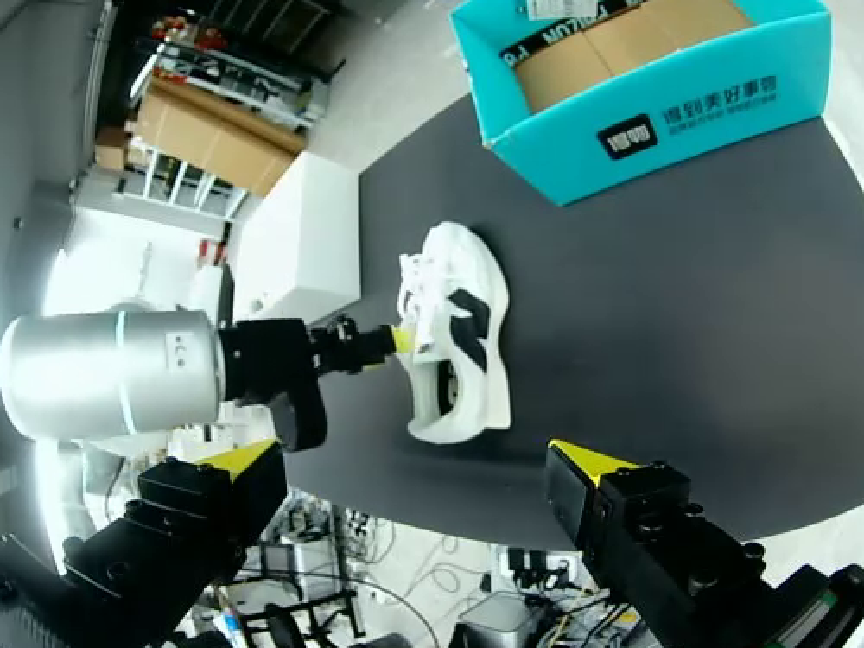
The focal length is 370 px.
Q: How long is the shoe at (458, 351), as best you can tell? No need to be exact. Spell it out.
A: Two hundred eighty-one millimetres.
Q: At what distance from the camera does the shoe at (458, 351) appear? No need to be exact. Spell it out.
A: Four hundred five millimetres.
